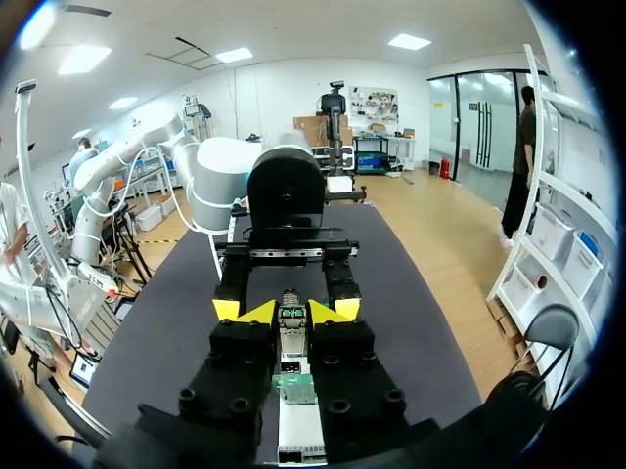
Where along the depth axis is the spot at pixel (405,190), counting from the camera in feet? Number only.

9.4

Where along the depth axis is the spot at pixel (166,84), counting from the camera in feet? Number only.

9.3

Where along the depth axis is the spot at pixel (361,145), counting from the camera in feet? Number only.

12.3

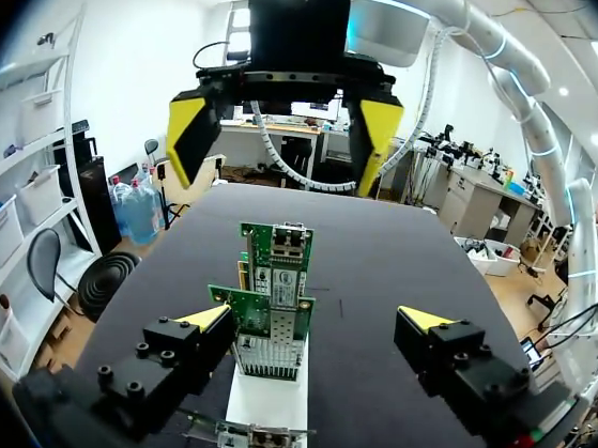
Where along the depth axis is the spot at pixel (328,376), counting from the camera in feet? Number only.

0.7

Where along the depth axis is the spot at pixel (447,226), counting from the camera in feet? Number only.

5.7

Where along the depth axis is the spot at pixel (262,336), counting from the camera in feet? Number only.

0.5

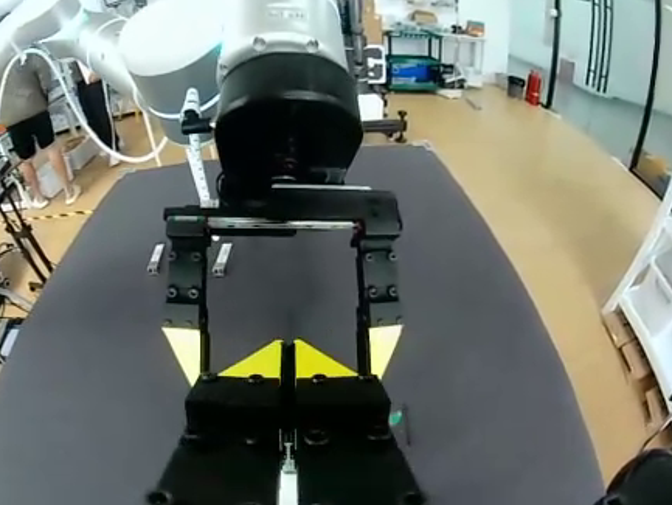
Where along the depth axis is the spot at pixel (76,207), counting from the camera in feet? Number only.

6.3

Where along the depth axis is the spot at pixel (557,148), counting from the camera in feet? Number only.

7.6

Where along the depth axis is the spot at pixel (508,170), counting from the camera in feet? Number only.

6.6

